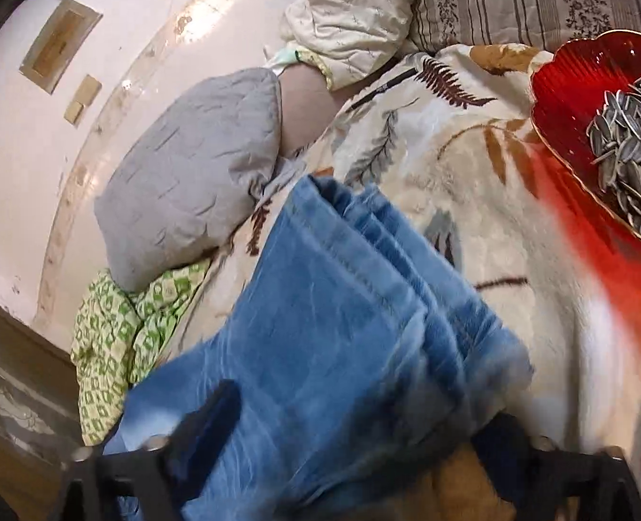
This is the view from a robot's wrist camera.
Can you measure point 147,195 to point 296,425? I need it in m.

About 0.595 meters.

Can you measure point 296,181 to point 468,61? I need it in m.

About 0.309 meters.

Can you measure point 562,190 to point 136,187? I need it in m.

About 0.726 meters.

